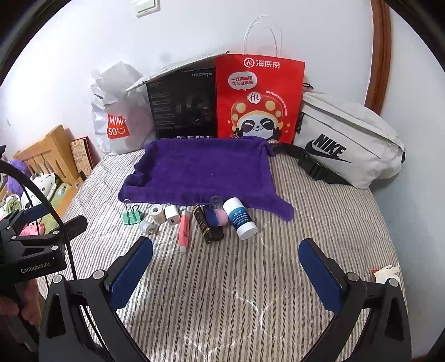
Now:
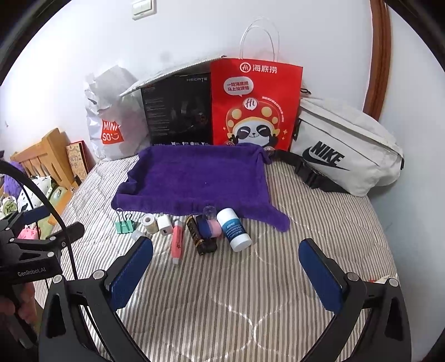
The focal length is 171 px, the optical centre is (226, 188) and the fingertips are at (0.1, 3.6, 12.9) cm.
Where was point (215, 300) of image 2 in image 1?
[223, 287]
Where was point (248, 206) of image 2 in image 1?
[253, 196]
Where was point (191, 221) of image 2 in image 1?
[198, 210]
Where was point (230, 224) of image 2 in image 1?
[236, 213]
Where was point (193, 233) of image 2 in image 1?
[200, 222]
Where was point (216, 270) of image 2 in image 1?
[223, 258]
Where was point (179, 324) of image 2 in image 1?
[186, 312]
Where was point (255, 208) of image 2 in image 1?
[260, 198]
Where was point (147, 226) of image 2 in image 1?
[154, 216]
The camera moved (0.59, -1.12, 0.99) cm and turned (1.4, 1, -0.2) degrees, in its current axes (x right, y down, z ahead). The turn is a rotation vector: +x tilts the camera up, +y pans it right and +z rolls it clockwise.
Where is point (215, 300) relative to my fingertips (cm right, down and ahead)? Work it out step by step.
Same point in image 1: (223, 287)
Lens distortion: too large to triangulate
Depth by eye ≈ 22.1 cm
Right of the camera ≈ -1.6 cm
Down from the camera ≈ 17.2 cm
Offset = (right, down, depth) − fingertips = (-1.6, 17.2, 22.1) − (0.1, 3.6, 12.9) = (-1.7, 13.6, 9.2) cm
Would closing now pinch that exact spot? no
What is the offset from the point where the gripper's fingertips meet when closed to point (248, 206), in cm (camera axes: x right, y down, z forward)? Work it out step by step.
Same point in image 1: (253, 196)
Lens distortion: small
Corrected for the turn = (253, 196) rotated by (-1.4, -1, 0.2) degrees = (250, 200)
Parallax in y = 200 − 206 = -6 px, too small to triangulate
Depth by eye ≈ 31.6 cm
Right of the camera = (x − centre x) × depth / focal length = (248 − 226) × 31.6 / 171 = 4.1 cm
Down from the camera = (y − centre y) × depth / focal length = (206 − 188) × 31.6 / 171 = 3.3 cm
Offset = (right, down, depth) − fingertips = (4.1, 3.3, 31.6) − (0.1, 3.6, 12.9) = (4.0, -0.3, 18.7) cm
Would closing now pinch that exact spot? no
